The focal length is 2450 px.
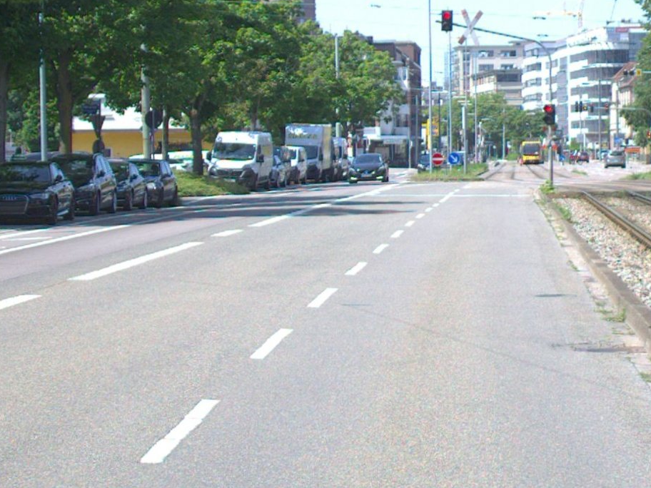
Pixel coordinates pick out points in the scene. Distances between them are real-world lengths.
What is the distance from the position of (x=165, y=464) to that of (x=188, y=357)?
6.31 metres

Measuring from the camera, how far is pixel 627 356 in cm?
1891

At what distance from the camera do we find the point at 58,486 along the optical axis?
1121 centimetres

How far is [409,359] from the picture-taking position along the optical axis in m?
18.1

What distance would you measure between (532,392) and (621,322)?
6.57 metres

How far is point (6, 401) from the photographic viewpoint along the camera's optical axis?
1487 cm

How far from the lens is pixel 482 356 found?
1860cm

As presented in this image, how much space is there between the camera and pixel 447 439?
1317 centimetres

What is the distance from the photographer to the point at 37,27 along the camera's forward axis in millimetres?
64152

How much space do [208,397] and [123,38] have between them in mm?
60452

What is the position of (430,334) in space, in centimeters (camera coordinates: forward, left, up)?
(2048, -88, -76)

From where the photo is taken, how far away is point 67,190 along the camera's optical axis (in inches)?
2219

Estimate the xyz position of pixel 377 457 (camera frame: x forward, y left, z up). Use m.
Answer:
(12.29, -0.26, -1.07)

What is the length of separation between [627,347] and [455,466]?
318 inches

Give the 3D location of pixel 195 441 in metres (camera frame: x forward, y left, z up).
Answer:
(12.96, 0.69, -1.03)

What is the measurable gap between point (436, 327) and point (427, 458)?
9.13 meters

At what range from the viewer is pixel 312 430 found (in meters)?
13.6
